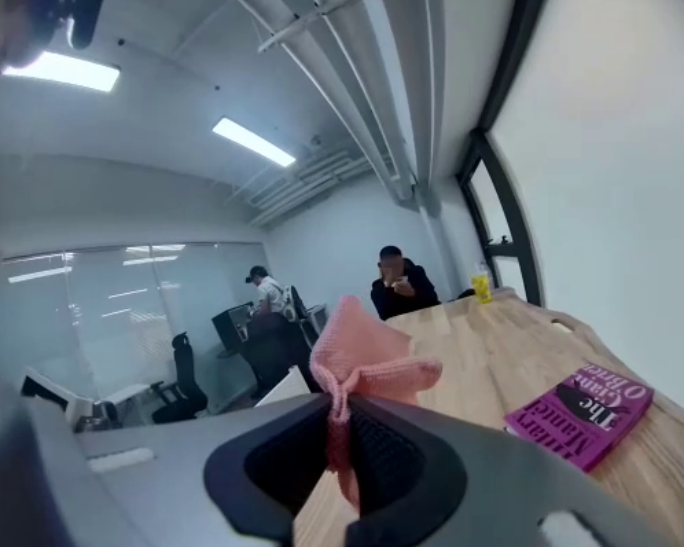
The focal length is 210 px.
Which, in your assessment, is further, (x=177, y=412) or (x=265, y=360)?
(x=177, y=412)

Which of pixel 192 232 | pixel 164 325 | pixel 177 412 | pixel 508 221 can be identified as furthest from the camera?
pixel 192 232

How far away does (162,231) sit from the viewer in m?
2.329

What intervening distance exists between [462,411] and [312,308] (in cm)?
355.6

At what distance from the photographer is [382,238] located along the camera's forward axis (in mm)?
3422

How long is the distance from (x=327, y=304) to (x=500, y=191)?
3.276 meters

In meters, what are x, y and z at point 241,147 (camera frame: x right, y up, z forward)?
(-1.435, 1.827, 2.597)

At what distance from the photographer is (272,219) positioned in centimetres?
425.6

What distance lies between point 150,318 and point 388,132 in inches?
120.79

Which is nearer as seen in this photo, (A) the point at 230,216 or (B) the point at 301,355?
(B) the point at 301,355

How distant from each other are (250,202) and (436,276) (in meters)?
3.467

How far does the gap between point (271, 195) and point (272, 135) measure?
114.2 centimetres

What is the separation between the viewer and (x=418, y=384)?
0.117m

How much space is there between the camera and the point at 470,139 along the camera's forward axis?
1.278m

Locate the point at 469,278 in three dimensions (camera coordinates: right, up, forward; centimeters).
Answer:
(136.4, -3.4, 202.6)

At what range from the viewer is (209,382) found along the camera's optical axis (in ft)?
7.325

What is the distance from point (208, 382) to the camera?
2.219 metres

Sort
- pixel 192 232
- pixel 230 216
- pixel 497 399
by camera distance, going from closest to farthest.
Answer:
pixel 497 399 → pixel 192 232 → pixel 230 216

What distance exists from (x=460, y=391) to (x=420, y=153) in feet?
6.859

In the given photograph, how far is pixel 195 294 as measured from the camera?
8.423ft

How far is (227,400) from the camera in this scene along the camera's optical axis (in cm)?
234.3

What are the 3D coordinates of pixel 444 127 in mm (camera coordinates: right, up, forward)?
(627, 918, 1079)
